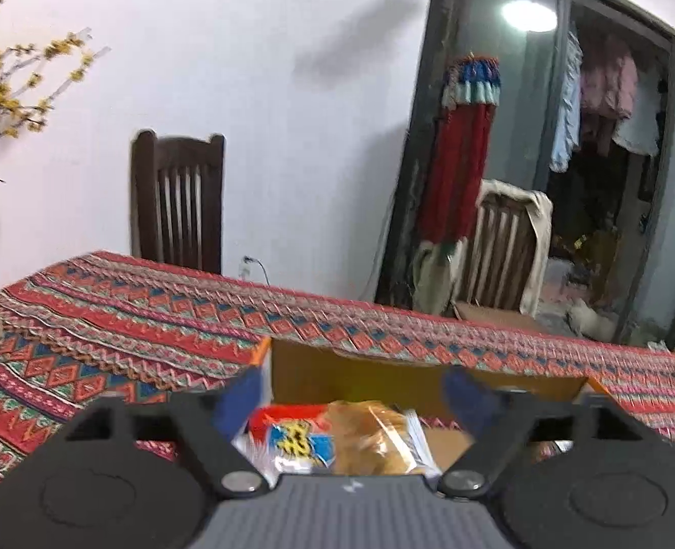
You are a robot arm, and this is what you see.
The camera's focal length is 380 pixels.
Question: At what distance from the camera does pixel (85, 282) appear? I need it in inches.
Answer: 19.6 in.

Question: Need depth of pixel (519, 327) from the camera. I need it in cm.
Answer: 137.2 cm.

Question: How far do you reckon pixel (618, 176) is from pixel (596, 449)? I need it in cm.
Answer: 428.3 cm.

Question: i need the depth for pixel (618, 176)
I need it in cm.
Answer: 307.2 cm.

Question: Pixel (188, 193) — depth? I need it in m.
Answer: 0.924 m.

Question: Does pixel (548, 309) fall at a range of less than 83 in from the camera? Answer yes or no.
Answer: No.

